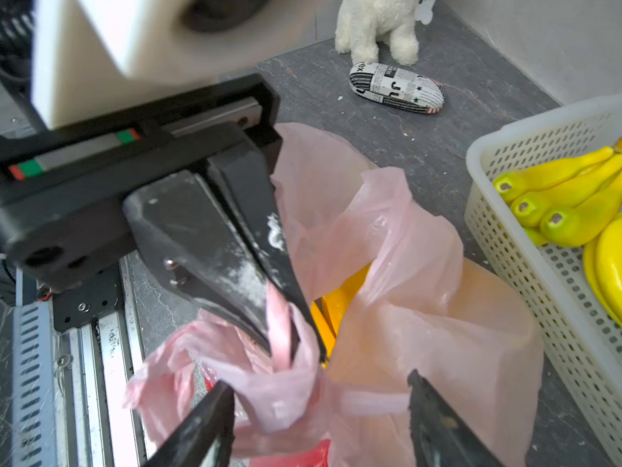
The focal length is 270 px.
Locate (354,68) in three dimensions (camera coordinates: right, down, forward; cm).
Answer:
(7.3, -25.6, 44.6)

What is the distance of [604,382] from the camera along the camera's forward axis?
20.4 centimetres

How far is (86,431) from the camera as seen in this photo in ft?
0.918

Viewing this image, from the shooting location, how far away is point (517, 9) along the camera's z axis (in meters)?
0.472

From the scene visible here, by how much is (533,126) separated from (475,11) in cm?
42.3

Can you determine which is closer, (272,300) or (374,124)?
(272,300)

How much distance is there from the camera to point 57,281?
0.299ft

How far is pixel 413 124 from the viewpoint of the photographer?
43.2cm

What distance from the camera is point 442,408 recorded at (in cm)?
7.2

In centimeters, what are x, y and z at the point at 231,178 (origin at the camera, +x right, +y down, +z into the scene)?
(-2.6, -1.7, 9.1)

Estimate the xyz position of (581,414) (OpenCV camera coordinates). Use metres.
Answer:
(0.275, 0.171, 0.259)

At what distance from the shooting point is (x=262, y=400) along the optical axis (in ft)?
0.284

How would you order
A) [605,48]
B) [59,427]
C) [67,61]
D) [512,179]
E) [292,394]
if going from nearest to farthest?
[67,61] < [292,394] < [512,179] < [59,427] < [605,48]

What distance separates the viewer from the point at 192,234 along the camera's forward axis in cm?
8.3

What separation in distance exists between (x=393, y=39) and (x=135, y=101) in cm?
52.2

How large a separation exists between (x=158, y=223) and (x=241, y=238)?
2.4cm

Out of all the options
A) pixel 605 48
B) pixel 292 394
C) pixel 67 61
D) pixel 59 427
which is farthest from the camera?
pixel 605 48

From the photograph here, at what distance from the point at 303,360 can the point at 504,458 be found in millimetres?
156

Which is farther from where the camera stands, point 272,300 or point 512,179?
point 512,179

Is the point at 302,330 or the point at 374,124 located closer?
the point at 302,330

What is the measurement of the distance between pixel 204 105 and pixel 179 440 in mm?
99

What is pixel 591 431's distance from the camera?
25.3 cm

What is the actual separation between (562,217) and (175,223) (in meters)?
0.286
